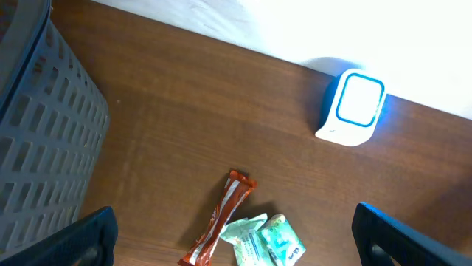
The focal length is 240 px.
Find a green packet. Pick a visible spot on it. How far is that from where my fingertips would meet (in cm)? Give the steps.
Where the fingertips would meet: pixel (234, 219), depth ≈ 9.5 cm
Green packet: pixel (279, 237), depth ≈ 39.7 cm
Ahead = object depth - fingertip depth = 39.7 - 9.5 = 30.2 cm
Right of the fingertips ≈ 7.1 cm
Down from the fingertips ≈ 13.8 cm
Distance = √(ahead² + right² + down²) = √(30.2² + 7.1² + 13.8²) = 34.0 cm
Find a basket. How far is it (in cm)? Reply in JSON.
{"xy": [54, 117], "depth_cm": 25.1}
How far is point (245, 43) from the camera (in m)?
0.494
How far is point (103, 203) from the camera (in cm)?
40.6
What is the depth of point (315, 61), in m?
0.488
